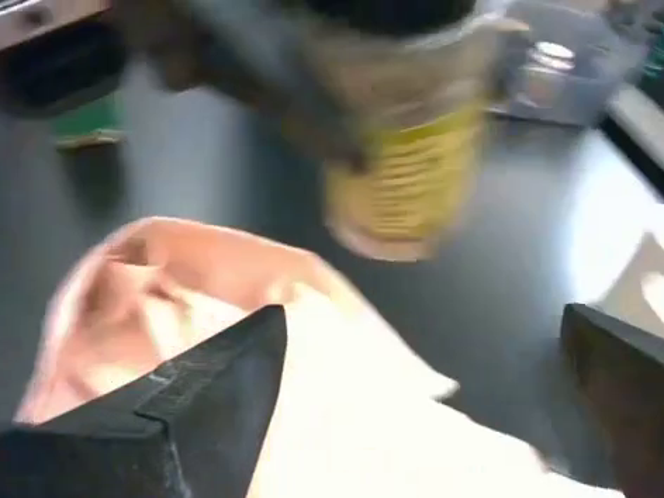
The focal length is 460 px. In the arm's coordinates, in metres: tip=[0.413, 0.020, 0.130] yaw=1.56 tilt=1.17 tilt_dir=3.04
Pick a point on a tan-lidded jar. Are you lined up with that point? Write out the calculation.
Tan-lidded jar: pixel (411, 82)
Going straight down, the gripper lands at: (358, 495)
Gap right in the image: about -0.013 m (measured parallel to the ground, though from here the point appears right of the landing spot)
Gap up in the image: about 0.044 m
Image right, in the arm's axes = (cos(yaw), sin(yaw)) = (cos(1.56), sin(1.56)) = (0.011, 1.000)
Image up, in the arm's axes = (-sin(yaw), cos(yaw)) = (-1.000, 0.011)
Move = gap right * image right + gap up * image up = -0.013 * (0.011, 1.000) + 0.044 * (-1.000, 0.011) = (-0.044, -0.013) m
Goal = tip + move = (0.413, 0.020) + (-0.044, -0.013) = (0.369, 0.007) m
Length of the move = sqrt((-0.044)^2 + (-0.013)^2) = 0.046 m
Lined up (within 0.02 m)? 0.046 >= 0.02, so no
